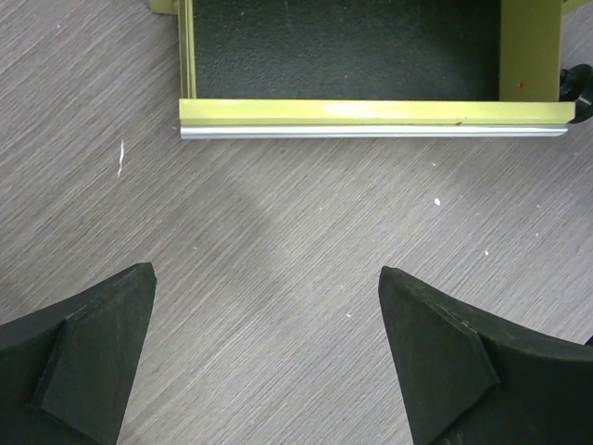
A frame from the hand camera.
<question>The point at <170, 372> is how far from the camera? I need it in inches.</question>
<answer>11.2</answer>
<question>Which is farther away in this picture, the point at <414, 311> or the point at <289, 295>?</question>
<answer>point at <289, 295></answer>
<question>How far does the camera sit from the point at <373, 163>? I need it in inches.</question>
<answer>12.3</answer>
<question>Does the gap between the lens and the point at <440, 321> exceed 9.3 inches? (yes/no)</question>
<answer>no</answer>
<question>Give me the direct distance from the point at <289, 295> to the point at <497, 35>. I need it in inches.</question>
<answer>9.8</answer>
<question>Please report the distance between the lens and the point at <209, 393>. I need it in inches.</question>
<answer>11.5</answer>
